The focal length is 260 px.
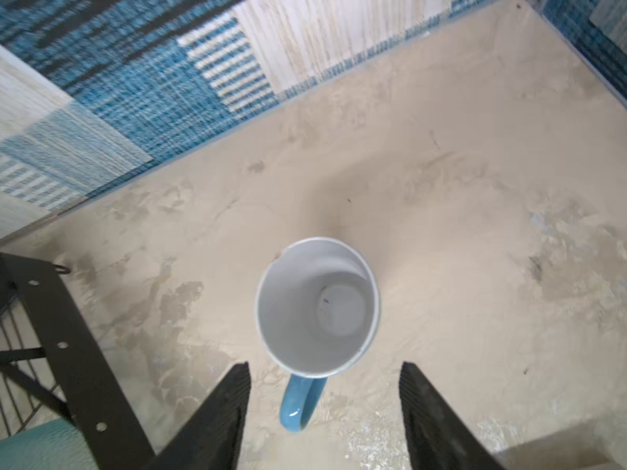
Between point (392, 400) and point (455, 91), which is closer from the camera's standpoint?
point (392, 400)

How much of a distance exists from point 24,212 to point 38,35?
29.7cm

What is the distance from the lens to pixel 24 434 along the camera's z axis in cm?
22.2

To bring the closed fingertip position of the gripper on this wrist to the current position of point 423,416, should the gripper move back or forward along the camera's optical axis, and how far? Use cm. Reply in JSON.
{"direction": "back", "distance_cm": 2.0}

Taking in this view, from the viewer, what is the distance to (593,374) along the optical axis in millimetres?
198

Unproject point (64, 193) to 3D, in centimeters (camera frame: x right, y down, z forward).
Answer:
(-38.7, -6.1, 42.6)

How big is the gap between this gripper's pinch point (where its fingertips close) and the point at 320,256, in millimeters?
118

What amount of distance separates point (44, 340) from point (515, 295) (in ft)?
1.49

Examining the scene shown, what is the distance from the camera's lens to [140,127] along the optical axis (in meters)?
0.37

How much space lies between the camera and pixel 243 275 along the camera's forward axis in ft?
1.01

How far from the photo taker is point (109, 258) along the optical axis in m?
0.37

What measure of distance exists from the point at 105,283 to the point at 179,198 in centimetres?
14.2

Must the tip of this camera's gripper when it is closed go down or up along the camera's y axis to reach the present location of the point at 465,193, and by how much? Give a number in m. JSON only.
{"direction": "up", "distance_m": 0.090}

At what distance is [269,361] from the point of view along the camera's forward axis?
273 millimetres

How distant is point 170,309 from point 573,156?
0.46 metres

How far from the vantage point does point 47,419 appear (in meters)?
0.32

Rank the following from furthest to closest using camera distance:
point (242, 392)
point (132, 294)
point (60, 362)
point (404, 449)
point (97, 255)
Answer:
point (97, 255), point (132, 294), point (60, 362), point (404, 449), point (242, 392)

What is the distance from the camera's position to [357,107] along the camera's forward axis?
0.33m

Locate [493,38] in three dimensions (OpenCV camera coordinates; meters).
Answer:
(0.215, -0.219, 0.305)

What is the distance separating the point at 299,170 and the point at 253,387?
230 mm

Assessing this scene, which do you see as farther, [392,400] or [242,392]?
[392,400]

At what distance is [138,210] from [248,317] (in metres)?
0.23

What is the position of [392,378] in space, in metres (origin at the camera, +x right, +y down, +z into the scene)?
(0.072, 0.121, 0.238)

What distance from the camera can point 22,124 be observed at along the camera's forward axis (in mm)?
329

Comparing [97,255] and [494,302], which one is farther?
[97,255]

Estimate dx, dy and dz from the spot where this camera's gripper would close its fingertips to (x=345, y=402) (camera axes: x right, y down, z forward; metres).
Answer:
(0.025, 0.094, 0.148)

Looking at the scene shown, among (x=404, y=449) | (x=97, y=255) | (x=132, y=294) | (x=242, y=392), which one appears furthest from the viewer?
(x=97, y=255)
